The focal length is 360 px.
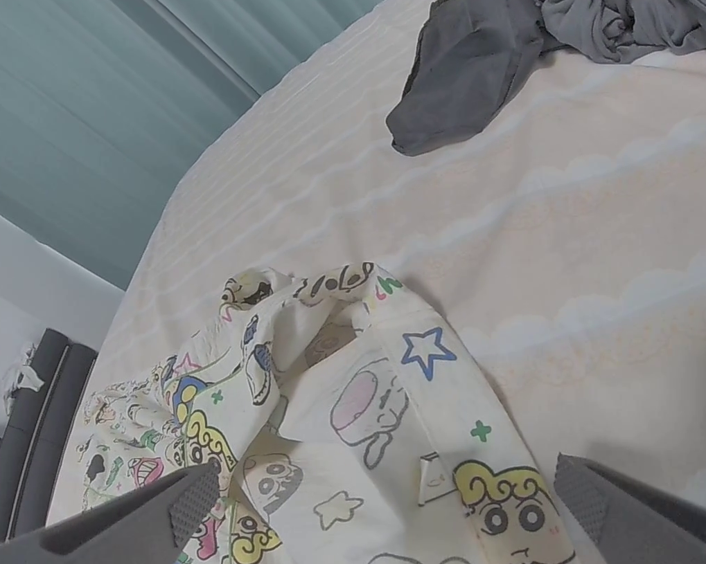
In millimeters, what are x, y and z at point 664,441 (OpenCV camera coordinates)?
(102, 53, 86)

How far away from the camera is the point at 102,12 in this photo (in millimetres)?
968

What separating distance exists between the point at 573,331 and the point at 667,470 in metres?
0.063

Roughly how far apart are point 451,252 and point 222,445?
161 mm

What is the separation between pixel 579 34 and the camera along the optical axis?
0.182 metres

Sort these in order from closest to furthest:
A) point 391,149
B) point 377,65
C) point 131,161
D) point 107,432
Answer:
point 391,149 < point 107,432 < point 377,65 < point 131,161

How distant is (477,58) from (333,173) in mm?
175

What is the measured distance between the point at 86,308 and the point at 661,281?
2.580 m

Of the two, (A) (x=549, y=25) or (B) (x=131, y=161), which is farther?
(B) (x=131, y=161)

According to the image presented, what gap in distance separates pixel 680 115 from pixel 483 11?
195 mm

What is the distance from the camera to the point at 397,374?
154 millimetres

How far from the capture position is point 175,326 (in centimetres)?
43.5

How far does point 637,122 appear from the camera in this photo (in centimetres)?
14.9

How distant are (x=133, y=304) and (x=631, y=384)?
827 millimetres

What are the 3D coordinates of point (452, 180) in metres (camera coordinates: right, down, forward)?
(0.065, -0.067, 0.228)

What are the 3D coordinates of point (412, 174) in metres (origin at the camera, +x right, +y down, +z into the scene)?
(0.045, -0.082, 0.264)

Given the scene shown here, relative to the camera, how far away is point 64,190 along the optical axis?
5.163 feet

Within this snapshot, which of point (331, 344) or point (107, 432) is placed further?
point (107, 432)

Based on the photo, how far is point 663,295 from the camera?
0.355 ft

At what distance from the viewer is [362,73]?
19.78 inches

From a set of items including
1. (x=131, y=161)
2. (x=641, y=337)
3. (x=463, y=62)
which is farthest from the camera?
(x=131, y=161)

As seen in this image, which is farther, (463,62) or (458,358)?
(463,62)

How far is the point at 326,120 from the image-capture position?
477mm
